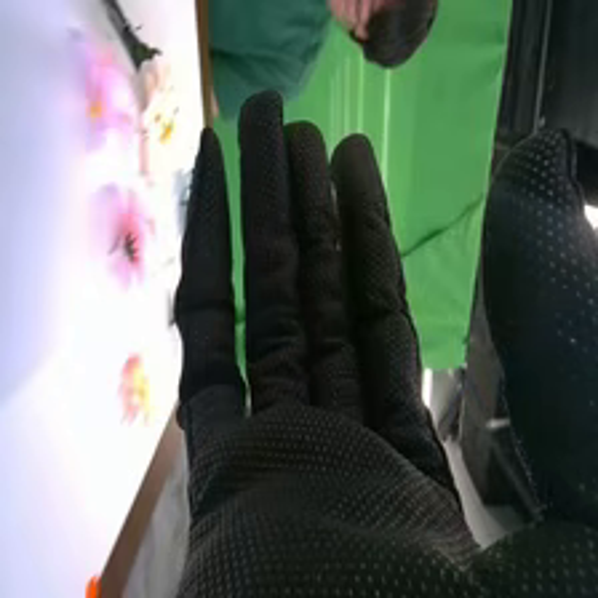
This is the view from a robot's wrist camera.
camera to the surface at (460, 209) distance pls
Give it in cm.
139.3

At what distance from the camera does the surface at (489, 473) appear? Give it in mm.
2699

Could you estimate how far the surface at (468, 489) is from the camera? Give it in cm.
288.6

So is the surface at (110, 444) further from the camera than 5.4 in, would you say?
Yes

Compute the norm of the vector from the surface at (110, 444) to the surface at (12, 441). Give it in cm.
8.4

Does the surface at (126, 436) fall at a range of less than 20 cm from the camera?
No

